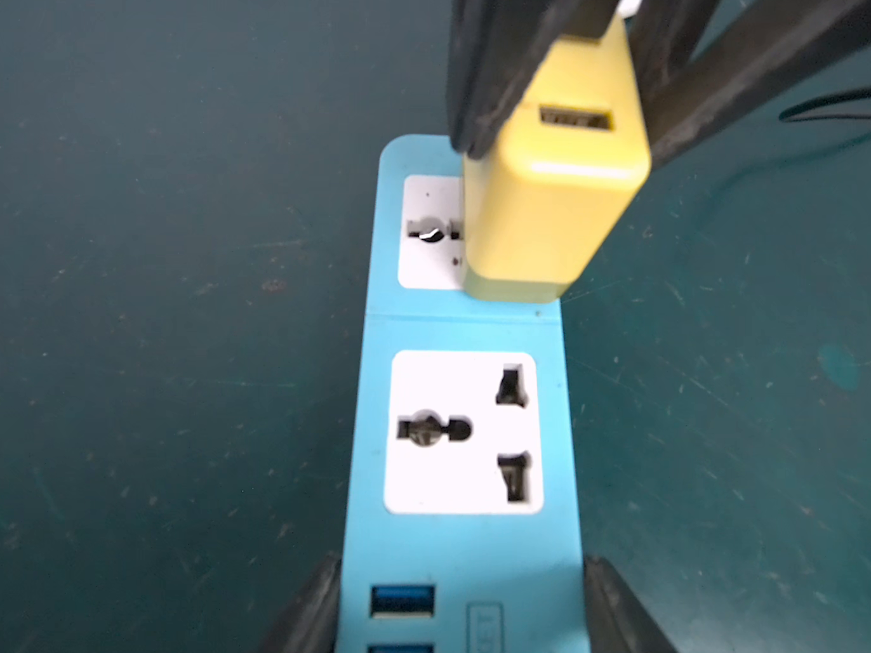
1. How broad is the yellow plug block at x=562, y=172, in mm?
Probably around 24 millimetres.
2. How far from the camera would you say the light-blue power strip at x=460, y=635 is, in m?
Somewhere near 0.075 metres.
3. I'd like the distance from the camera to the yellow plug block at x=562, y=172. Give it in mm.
Looks like 66 millimetres.
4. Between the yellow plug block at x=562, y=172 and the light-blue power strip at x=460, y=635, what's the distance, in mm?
Close to 75 millimetres.
